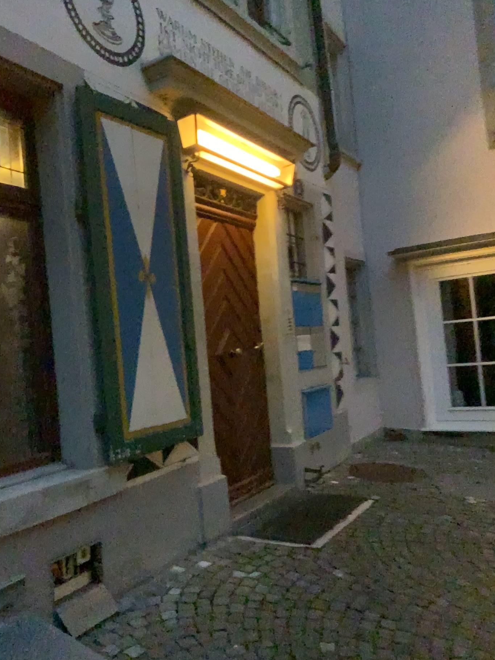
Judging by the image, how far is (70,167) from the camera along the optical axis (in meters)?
2.89

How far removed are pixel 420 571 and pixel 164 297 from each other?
6.66 feet

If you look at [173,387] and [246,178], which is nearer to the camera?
[173,387]

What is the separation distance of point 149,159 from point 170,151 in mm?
204

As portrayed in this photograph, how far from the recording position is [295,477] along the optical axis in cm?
470

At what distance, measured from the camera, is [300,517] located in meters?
3.93

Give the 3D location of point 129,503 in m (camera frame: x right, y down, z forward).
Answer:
(-0.61, 0.91, 3.01)

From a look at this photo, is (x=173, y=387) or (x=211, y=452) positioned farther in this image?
(x=211, y=452)

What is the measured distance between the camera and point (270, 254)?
4.84 metres

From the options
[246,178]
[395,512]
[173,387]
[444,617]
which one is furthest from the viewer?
[246,178]

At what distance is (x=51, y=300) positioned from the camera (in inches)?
116

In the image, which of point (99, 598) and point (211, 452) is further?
point (211, 452)

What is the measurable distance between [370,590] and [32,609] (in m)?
1.60

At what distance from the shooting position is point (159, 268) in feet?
10.7

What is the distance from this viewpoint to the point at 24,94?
9.41 feet

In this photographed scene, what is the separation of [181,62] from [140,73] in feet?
1.41

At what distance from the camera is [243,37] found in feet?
15.2

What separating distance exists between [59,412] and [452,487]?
3.05 meters

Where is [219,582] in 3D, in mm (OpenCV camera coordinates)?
(-148, 1320, 3023)

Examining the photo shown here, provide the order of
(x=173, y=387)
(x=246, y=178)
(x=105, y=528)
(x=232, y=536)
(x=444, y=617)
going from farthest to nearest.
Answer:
(x=246, y=178) > (x=232, y=536) > (x=173, y=387) > (x=105, y=528) > (x=444, y=617)

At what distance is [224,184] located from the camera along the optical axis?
4.42 m

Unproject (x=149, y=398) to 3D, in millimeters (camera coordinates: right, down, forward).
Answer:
(-532, 368, 3103)

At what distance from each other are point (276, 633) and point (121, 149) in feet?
8.24
